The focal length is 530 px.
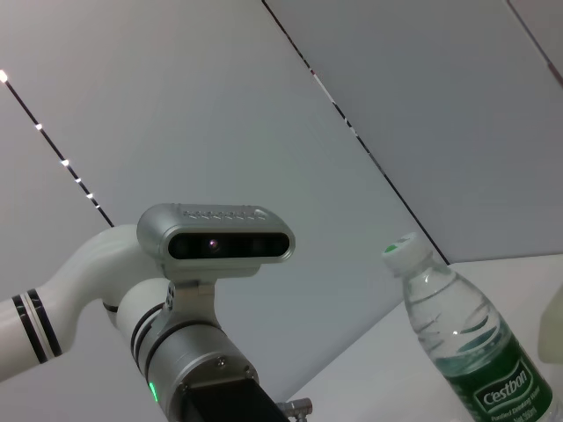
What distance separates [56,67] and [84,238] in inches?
10.02

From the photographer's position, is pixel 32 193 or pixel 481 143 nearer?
pixel 481 143

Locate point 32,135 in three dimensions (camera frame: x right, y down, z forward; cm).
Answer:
(-36.5, -10.9, 77.0)

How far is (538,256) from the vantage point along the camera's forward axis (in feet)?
2.294

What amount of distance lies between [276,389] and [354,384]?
17.0 cm

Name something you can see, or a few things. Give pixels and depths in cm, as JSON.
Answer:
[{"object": "bottle", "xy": [457, 344], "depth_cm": 37.5}]

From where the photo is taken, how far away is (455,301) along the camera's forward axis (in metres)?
0.379

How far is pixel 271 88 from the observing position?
867 mm

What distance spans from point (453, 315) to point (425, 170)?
449 mm

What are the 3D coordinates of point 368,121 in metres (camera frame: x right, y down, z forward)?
(0.127, -0.143, 0.842)

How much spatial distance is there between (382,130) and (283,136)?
15.8 cm

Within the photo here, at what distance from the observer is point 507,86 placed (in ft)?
1.871

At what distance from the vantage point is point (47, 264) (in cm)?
76.1

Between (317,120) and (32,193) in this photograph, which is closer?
(32,193)

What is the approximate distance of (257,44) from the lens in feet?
2.850

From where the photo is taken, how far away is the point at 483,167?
0.684 m

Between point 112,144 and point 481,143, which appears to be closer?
point 481,143

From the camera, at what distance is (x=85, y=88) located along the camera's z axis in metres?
0.795
